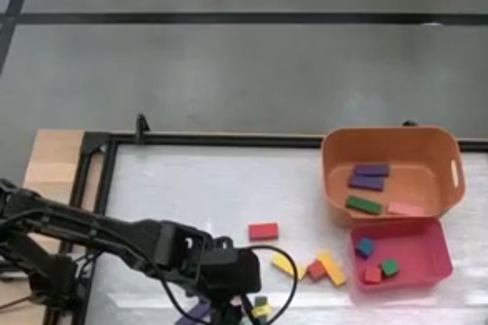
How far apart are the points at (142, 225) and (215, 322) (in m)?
0.213
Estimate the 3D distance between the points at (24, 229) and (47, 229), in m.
0.027
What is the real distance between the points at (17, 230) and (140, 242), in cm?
15.1
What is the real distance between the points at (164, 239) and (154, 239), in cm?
1.3
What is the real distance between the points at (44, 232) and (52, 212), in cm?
2.8
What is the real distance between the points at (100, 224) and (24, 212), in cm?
9.1
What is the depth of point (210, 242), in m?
0.905
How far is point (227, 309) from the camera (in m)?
0.857
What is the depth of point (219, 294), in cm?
83.6
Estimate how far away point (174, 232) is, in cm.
72.6
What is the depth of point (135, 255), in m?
0.698
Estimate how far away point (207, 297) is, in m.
0.830
